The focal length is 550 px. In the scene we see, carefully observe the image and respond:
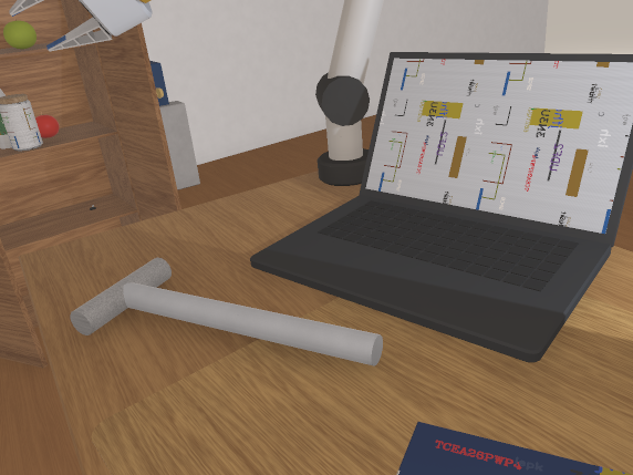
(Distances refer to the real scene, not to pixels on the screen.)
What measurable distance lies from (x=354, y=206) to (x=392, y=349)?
0.955 feet

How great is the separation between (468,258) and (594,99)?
0.724 feet

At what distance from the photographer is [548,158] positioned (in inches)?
23.59

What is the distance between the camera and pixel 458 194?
0.661 metres

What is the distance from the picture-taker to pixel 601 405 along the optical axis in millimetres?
375

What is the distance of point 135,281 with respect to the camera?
55.8 cm

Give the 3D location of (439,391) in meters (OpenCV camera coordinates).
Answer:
(0.092, 0.114, 0.404)

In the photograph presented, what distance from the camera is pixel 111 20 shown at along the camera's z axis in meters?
0.722

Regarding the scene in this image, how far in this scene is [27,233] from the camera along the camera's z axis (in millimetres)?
1712

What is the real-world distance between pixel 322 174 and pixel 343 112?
10.3cm

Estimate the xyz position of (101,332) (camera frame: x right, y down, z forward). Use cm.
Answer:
(-20.3, 9.0, 52.4)

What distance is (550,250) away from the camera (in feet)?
1.822

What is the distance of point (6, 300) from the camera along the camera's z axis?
1.447 metres
